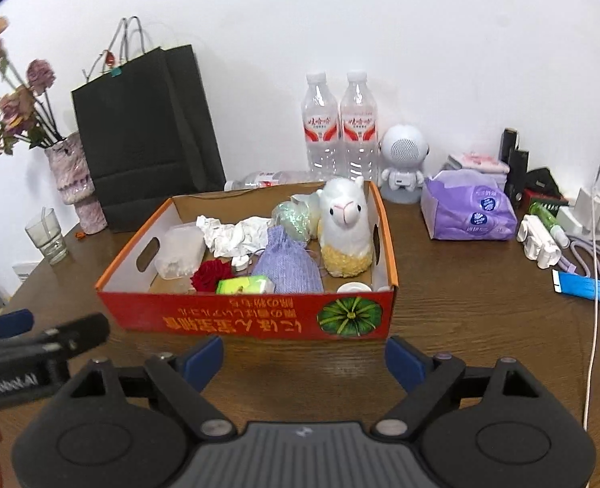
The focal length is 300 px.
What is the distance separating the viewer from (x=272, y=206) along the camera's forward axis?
0.45m

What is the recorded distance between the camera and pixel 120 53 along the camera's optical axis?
1.375 ft

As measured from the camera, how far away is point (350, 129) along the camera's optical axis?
451mm

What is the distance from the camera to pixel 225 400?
235 mm

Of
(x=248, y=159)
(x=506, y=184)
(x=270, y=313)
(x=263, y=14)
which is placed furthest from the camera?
(x=248, y=159)

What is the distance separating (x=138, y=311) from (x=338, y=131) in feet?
1.29

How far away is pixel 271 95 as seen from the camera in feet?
1.59

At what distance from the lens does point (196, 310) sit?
27.0 cm

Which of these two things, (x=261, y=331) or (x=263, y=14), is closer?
(x=261, y=331)

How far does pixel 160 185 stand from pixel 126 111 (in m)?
0.15

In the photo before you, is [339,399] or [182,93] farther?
[182,93]

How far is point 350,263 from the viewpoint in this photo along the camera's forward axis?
32.2cm

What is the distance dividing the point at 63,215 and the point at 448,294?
3.093ft

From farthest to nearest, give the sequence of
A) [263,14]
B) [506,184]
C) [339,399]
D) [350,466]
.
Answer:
[506,184]
[263,14]
[339,399]
[350,466]

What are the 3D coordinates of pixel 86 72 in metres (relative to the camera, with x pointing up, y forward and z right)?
(0.390, 0.448, -0.468)

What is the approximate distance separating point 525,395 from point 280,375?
0.734ft

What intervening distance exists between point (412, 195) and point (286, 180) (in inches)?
8.64

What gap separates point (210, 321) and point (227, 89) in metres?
0.41

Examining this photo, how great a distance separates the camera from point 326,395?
0.23 m

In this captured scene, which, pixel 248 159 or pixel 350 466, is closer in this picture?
pixel 350 466

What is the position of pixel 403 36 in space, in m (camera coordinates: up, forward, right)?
(0.351, 0.389, 0.167)

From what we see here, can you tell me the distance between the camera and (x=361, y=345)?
26.9 centimetres

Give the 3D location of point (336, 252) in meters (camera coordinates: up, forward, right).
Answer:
(-0.009, 0.319, 0.040)
